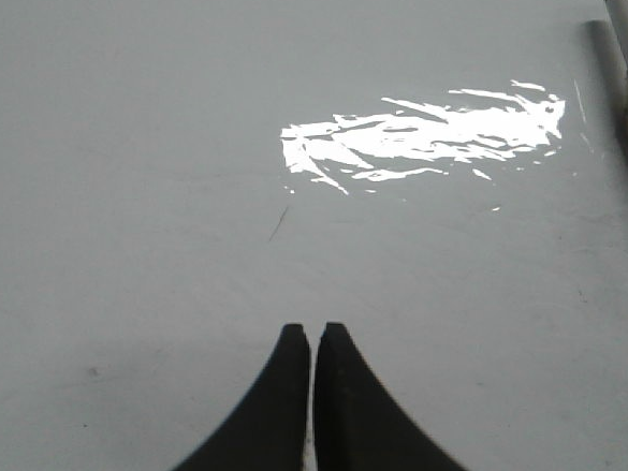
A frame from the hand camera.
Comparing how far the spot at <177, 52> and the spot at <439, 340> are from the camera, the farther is the spot at <177, 52>.
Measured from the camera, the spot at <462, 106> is 23.9 cm away.
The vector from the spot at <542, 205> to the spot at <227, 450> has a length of 19.4 cm.
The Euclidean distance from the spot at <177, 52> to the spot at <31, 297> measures 12.1 cm.
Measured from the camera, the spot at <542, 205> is 22.5 cm away.
